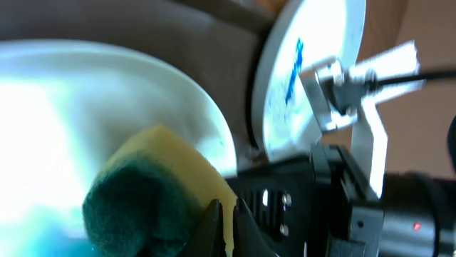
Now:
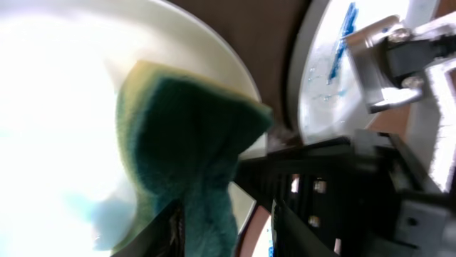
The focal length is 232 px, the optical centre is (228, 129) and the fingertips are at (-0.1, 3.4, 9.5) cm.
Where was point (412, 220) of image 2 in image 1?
[360, 223]
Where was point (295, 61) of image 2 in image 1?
[257, 89]
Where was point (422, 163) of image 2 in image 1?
[363, 172]
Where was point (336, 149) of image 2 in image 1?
[298, 166]
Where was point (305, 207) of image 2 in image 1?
[275, 218]
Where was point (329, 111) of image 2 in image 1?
[287, 127]
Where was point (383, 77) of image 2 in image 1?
[330, 105]
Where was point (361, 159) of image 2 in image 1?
[319, 173]
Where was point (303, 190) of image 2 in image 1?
[272, 204]
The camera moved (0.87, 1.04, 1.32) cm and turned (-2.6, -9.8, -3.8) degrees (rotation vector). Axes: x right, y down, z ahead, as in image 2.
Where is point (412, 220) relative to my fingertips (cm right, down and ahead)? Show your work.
Match in image 1: (360, 223)
Lens distortion: small, but there's too little parallax to triangulate reliably
Depth by eye ≈ 7.9 cm
Right of the camera = (x - centre x) × depth / focal length = (412 - 228) × 7.9 / 232 = 6.3 cm
Down from the camera = (y - centre y) × depth / focal length = (220 - 129) × 7.9 / 232 = 3.1 cm
Offset = (right, down, depth) - fingertips = (6.3, 3.1, 7.9) - (-0.1, 3.4, 9.5) = (6.4, -0.3, -1.6) cm
If I closed now, would that point be between the fingertips? no
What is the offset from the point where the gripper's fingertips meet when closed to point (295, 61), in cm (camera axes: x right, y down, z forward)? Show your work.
Match in image 1: (257, 89)
Lens distortion: small
Without the rotation = (257, 89) rotated by (2.6, 9.8, 3.8) degrees = (302, 80)
Parallax in y = 80 - 61 = 19 px
Pixels from centre = 80 - 129 = -49 px
Depth = (focal length × move down - pixels from centre × move ahead) / parallax = (232 × 1.04 - (-49) × 1.32) / 19 = (241.28 - (-64.68)) / 19 = 305.96 / 19 = 16.1 cm
Right of the camera = (x - centre x) × depth / focal length = (295 - 228) × 16.1 / 232 = 4.6 cm
Down from the camera = (y - centre y) × depth / focal length = (61 - 129) × 16.1 / 232 = -4.7 cm
Offset = (right, down, depth) - fingertips = (4.6, -4.7, 16.1) - (-0.1, 3.4, 9.5) = (4.7, -8.1, 6.6) cm
If I closed now, would that point be between the fingertips? no
